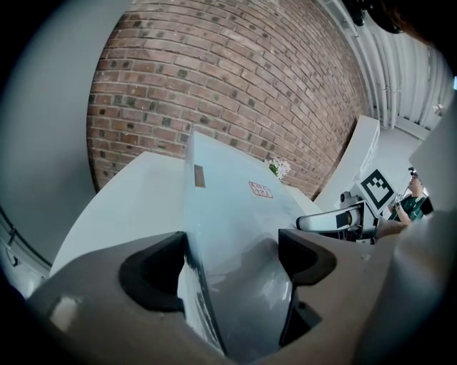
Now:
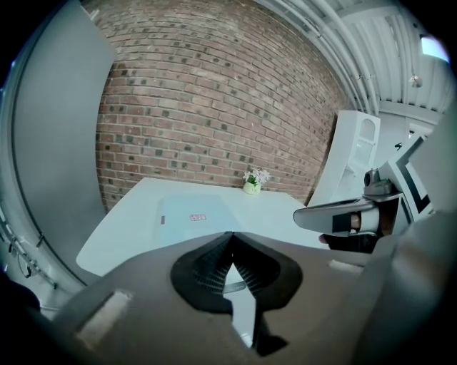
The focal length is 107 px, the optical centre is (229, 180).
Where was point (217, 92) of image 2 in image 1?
[249, 61]
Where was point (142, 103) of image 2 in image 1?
[154, 58]
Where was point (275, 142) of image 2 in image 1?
[300, 133]
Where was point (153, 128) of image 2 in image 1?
[163, 90]
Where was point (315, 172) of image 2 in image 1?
[326, 171]
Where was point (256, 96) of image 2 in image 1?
[290, 77]
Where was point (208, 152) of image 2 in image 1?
[228, 130]
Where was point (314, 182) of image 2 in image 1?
[323, 181]
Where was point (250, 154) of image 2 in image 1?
[273, 140]
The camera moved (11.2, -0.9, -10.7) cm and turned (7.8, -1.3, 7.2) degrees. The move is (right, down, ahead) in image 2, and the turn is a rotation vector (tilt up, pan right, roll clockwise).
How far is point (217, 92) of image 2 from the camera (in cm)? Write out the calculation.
Same point in image 1: (249, 61)
Lens distortion: too large to triangulate
Estimated depth ≈ 54.1 cm
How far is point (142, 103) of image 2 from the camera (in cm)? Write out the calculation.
Same point in image 1: (154, 58)
Lens distortion: too large to triangulate
Estimated depth ≈ 42.7 cm
